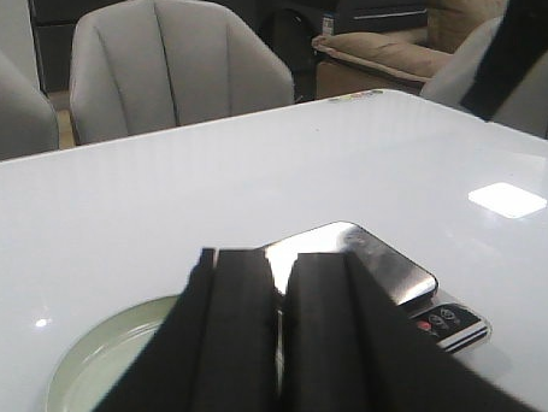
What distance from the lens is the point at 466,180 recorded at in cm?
81.9

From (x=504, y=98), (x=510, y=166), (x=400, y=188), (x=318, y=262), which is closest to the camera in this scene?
(x=318, y=262)

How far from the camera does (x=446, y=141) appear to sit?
0.95 meters

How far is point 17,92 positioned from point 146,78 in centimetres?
28.0

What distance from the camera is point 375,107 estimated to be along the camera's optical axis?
110.1 cm

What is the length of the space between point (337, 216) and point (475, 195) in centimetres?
19.6

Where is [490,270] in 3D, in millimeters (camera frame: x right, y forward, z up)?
(226, 625, -67)

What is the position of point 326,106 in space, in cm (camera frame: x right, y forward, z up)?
(10.0, 110.4, 18.8)

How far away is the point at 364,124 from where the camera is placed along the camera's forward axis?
1019 mm

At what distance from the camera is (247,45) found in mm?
1282

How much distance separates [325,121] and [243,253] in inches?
37.07

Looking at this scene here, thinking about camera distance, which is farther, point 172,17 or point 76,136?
point 172,17

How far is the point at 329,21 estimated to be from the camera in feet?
7.02

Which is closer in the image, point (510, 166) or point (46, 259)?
point (46, 259)

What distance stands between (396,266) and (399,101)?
25.47 inches

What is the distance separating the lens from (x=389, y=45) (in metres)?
1.88

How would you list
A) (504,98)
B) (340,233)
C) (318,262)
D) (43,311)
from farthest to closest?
(340,233) > (43,311) > (504,98) > (318,262)

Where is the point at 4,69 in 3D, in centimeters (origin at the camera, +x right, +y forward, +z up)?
(-48.3, 105.5, 24.5)

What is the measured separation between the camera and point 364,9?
7.115ft

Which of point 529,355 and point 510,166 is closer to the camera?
point 529,355

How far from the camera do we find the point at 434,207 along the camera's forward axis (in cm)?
74.6

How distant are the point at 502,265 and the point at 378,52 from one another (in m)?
1.37
